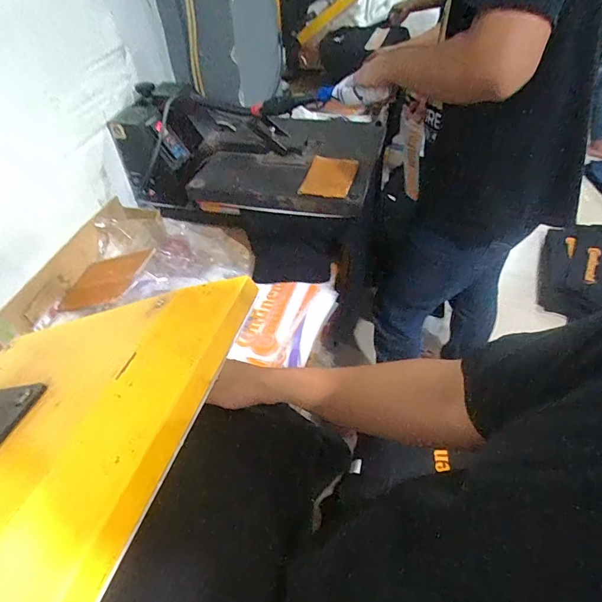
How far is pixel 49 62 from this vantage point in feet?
2.560

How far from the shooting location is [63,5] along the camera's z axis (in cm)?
78.6

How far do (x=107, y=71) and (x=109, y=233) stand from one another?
350mm

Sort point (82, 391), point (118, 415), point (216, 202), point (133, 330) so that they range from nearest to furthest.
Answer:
point (118, 415) < point (82, 391) < point (133, 330) < point (216, 202)

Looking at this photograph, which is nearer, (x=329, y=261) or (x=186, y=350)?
(x=186, y=350)

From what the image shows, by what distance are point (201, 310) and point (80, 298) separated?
653 mm

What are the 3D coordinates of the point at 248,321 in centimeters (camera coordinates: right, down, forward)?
(-10.6, 4.3, 85.1)

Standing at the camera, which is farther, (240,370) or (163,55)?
(163,55)

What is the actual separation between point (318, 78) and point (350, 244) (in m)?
0.896

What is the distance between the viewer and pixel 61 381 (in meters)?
0.345

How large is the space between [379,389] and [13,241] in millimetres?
723

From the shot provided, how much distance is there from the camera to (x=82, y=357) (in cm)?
35.9

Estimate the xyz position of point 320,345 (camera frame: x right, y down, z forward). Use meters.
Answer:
(0.074, 0.165, 1.576)

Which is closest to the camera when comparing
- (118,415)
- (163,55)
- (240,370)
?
(118,415)

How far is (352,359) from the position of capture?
165.0 cm

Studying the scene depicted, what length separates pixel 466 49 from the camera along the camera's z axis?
26.48 inches

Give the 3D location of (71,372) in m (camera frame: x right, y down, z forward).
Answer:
(-0.190, 0.059, 0.348)

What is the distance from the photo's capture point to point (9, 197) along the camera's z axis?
2.511ft

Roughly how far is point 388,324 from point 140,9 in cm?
100.6

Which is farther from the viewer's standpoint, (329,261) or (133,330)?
(329,261)

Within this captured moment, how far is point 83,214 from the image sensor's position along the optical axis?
3.043ft

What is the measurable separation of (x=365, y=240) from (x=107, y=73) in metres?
0.674

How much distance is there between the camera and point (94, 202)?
95.0cm
